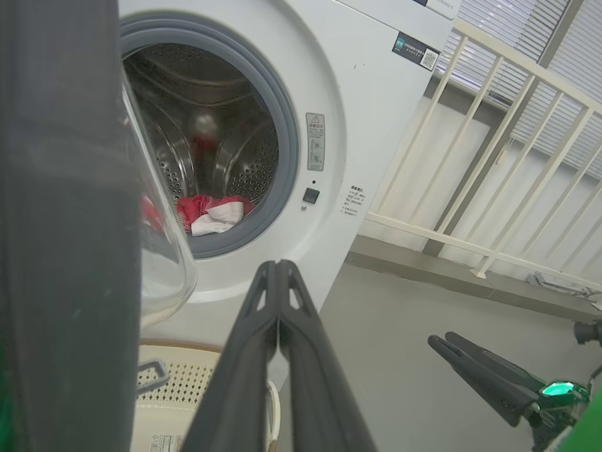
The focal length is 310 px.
Input: depth from camera for the white railing near (535, 156)
(in m) A rough figure will do. Tell me briefly.
Output: Roughly 1.5 meters from the viewpoint.
Input: depth from camera for the spot at pixel (421, 165)
(in m) A rough figure will do. Tell me briefly.
Output: Roughly 1.4 meters from the viewpoint.
Input: depth from camera for the spot at pixel (495, 292)
(in m) A rough figure will do. Tell me briefly.
Output: Roughly 1.5 meters from the viewpoint.
Input: depth from camera for the spot at pixel (525, 336)
(in m) A rough figure will do. Tell me briefly.
Output: Roughly 1.3 meters from the viewpoint.
